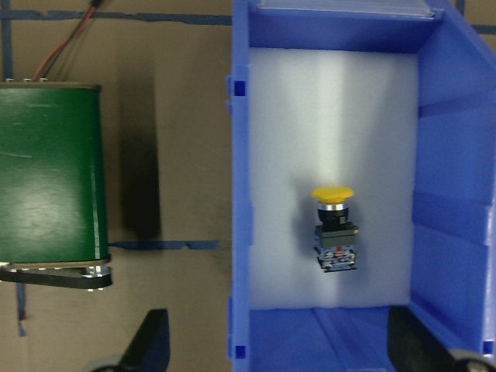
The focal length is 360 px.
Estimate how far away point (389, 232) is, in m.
0.380
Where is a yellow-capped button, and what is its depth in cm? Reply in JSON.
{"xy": [335, 194], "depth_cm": 34.9}
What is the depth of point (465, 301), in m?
0.303
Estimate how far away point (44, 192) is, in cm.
31.2
